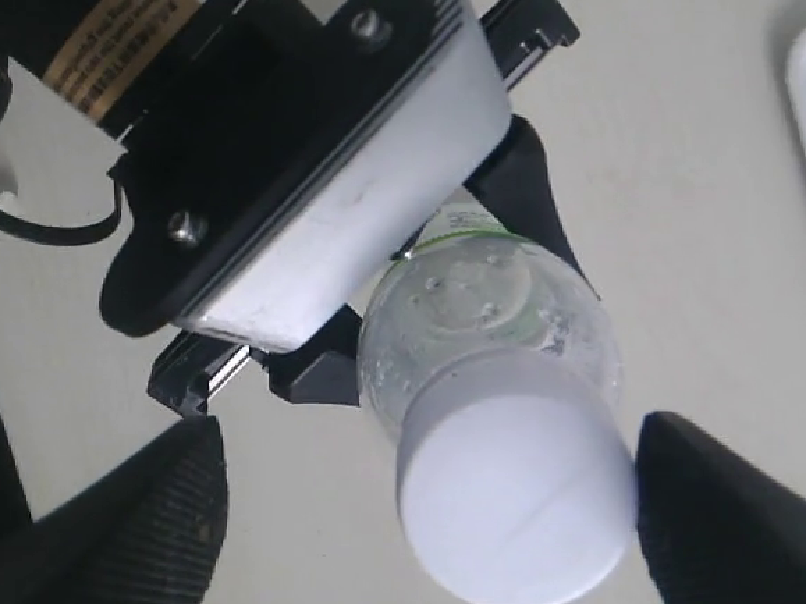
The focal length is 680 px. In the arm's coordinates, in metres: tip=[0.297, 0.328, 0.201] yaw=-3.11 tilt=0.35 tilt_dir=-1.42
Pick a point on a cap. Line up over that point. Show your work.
Cap: at (518, 494)
Spot straight below the gripper: (434, 466)
Offset right in the image ≈ 0.013 m
Offset up in the image ≈ -0.001 m
Image right, in the arm's axes = (cos(yaw), sin(yaw)) = (cos(-3.11), sin(-3.11)) = (-1.000, -0.032)
Image up, in the arm's axes = (-sin(yaw), cos(yaw)) = (0.032, -1.000)
Move = offset right × image right + offset up × image up = 0.013 × (-1.000, -0.032) + (-0.001) × (0.032, -1.000) = (-0.013, 0.001) m
Goal = tip + move = (0.297, 0.328) + (-0.013, 0.001) = (0.284, 0.329) m
Distance to move = √((-0.013)² + 0.001²) = 0.013 m
Already lined up (within 0.02 m)? 0.013 < 0.02, so yes
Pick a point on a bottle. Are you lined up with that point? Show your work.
Bottle: at (490, 370)
Spot straight below the gripper: (434, 466)
Offset right in the image ≈ 0.009 m
Offset up in the image ≈ 0.018 m
Image right, in the arm's axes = (cos(yaw), sin(yaw)) = (cos(-3.11), sin(-3.11)) = (-1.000, -0.032)
Image up, in the arm's axes = (-sin(yaw), cos(yaw)) = (0.032, -1.000)
Move = offset right × image right + offset up × image up = 0.009 × (-1.000, -0.032) + 0.018 × (0.032, -1.000) = (-0.008, -0.018) m
Goal = tip + move = (0.297, 0.328) + (-0.008, -0.018) = (0.289, 0.310) m
Distance to move = √((-0.008)² + (-0.018)²) = 0.01970 m
Lined up (within 0.02 m)? 0.01970 < 0.02, so yes
